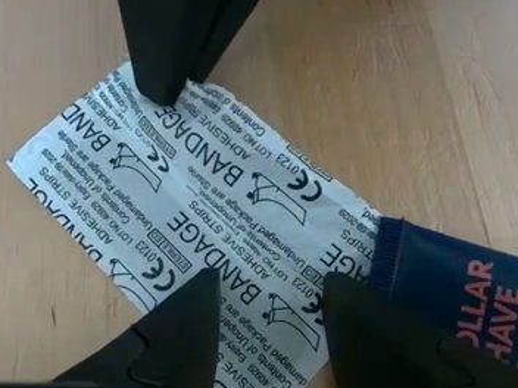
1. Does the dark blue tube near [517, 322] lie closer than 2.1 centimeters to the tips of the claw?
A) Yes
B) No
B
2. Shift the hand to face the white bandage packet near [192, 190]: how much over and up or down? Answer in cm. No need to be exact.
left 2 centimeters, up 2 centimeters
3. Checking: how far is the white bandage packet near [192, 190] from my camera right now?
A) 21 centimeters
B) 12 centimeters
C) 37 centimeters
D) 67 centimeters
B
